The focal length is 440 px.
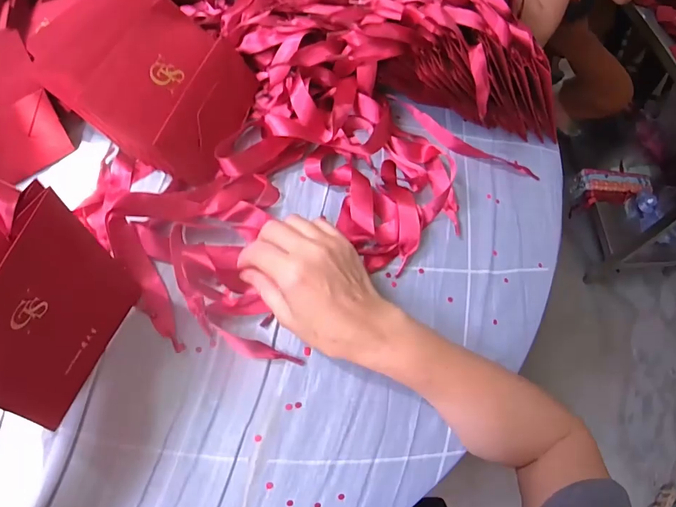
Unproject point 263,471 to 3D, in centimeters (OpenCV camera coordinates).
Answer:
(-4.8, 16.4, 29.9)

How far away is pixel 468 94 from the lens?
0.447m

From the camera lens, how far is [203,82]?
35.9cm

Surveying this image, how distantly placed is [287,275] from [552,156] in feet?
1.382

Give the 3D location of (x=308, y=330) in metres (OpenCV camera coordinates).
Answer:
(-0.019, 0.053, 0.300)

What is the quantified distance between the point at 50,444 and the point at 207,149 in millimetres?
285

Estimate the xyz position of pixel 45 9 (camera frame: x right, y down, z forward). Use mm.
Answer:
(-312, -276, 354)

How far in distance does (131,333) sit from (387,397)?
211 millimetres

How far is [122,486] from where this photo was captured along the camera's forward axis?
26.4 centimetres

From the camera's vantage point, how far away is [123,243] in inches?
12.74

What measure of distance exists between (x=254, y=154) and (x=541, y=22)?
1.866 feet

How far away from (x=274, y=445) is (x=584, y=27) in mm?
1634

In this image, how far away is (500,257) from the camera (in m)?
0.434

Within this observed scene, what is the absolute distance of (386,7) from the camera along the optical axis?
417 millimetres

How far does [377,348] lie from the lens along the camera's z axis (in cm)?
30.1

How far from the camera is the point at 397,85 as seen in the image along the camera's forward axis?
0.450 metres

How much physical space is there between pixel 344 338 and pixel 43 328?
0.204m

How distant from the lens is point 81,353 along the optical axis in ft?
0.915
